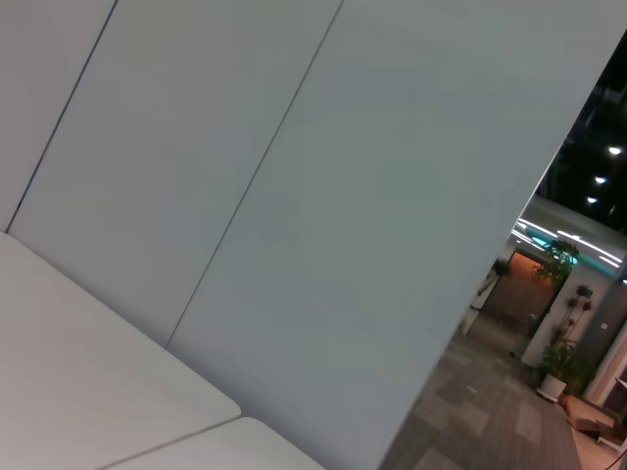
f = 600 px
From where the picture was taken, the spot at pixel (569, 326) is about 634.7 cm away.
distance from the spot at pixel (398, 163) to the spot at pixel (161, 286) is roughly 43.0 cm
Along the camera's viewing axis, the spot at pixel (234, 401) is 91.5 cm out.
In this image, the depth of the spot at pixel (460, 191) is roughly 80.6 cm.
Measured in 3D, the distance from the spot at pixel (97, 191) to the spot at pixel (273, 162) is 32.6 cm.
